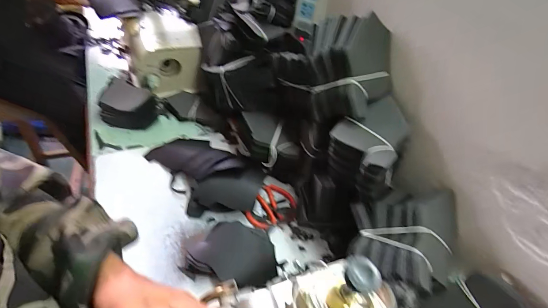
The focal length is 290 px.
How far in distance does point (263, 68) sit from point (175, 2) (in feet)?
1.625

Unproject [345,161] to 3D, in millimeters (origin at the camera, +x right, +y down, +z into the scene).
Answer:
(119, 12, 487)

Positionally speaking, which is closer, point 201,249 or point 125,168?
point 201,249

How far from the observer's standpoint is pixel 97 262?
26.2cm

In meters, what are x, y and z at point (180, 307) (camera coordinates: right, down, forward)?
(-0.082, 0.135, 0.258)

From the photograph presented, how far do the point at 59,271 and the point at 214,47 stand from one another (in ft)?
1.849

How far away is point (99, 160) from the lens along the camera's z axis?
25.72 inches

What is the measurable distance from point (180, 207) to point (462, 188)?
509mm

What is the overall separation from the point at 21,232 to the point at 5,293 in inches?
3.01

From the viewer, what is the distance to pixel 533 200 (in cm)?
35.8

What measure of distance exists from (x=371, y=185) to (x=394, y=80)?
0.189 meters

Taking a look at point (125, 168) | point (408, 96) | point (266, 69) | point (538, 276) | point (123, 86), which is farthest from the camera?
point (123, 86)

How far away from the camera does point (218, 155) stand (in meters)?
0.659

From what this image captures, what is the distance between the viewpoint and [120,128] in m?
0.723

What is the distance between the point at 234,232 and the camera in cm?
55.9

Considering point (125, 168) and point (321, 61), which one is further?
point (125, 168)

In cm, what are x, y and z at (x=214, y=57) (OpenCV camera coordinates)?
(-14.2, -23.2, 70.2)

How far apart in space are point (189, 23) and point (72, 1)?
284 millimetres

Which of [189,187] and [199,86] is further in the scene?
[199,86]

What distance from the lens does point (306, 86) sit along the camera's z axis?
0.575m

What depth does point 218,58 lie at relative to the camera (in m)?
0.696

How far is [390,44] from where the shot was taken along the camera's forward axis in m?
0.476

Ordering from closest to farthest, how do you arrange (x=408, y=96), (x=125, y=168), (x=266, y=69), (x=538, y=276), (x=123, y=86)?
(x=538, y=276) < (x=408, y=96) < (x=266, y=69) < (x=125, y=168) < (x=123, y=86)
